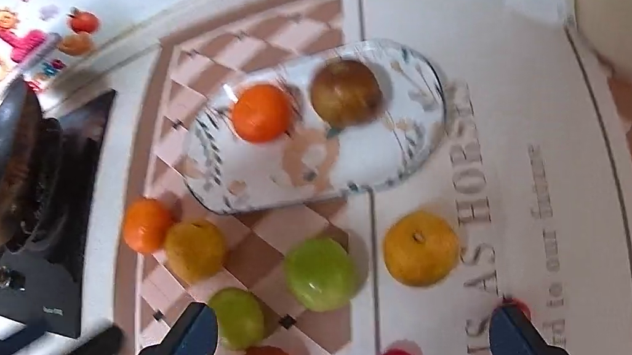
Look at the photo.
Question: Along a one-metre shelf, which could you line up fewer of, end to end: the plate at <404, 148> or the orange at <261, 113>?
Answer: the plate

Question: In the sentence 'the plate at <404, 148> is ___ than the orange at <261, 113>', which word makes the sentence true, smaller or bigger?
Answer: bigger

